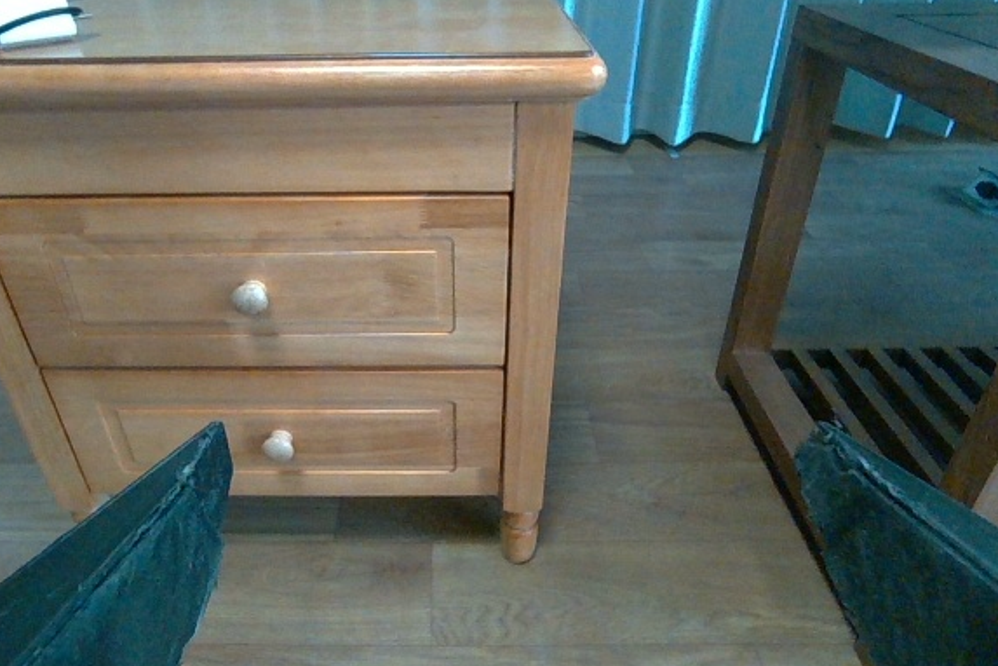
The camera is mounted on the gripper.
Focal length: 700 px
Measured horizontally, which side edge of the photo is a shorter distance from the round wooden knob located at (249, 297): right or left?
left
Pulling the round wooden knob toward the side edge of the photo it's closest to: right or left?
left
